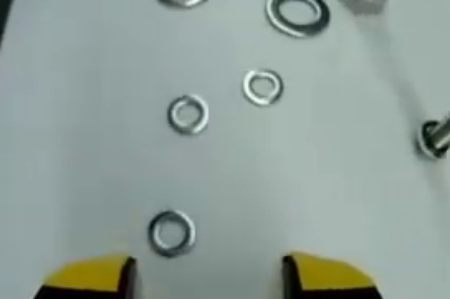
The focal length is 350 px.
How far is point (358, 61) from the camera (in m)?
0.169
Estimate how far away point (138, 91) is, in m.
0.170
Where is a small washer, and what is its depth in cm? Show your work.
Position in the image: (172, 217)
Opposite edges: (149, 233), (194, 233)
Span in the image = 194 - 149 = 45 px
Physical span ≈ 1.8 cm
Depth = focal length · physical span / span in the image = 350 · 1.8 / 45 = 14.0 cm
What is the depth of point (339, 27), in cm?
18.1
